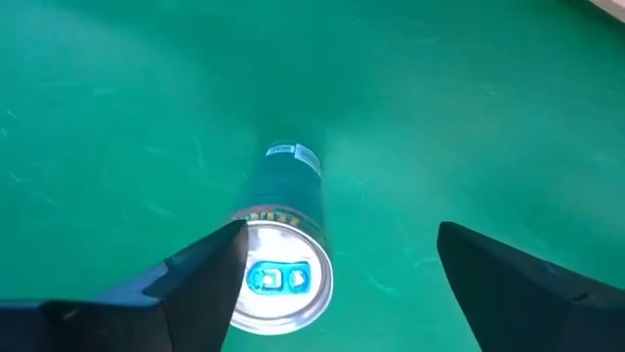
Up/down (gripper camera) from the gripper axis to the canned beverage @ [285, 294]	Down.
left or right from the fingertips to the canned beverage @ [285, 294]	Left.
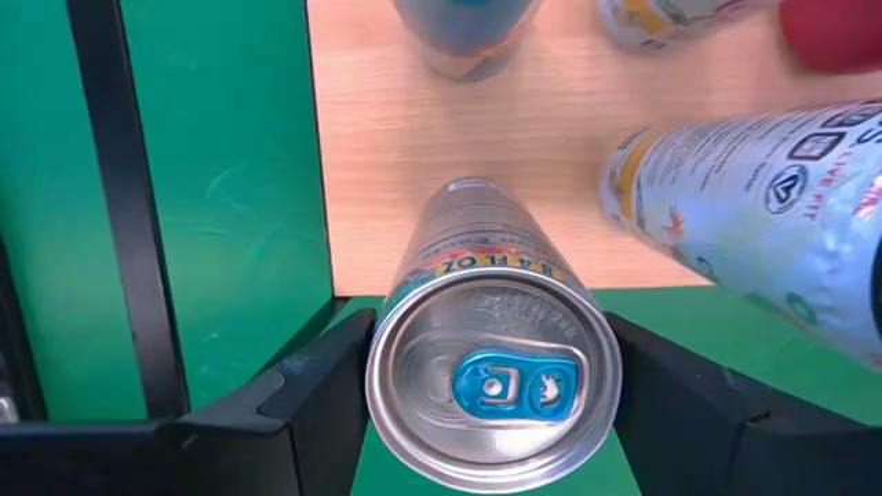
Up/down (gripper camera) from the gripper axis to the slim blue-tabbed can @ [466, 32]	Up.
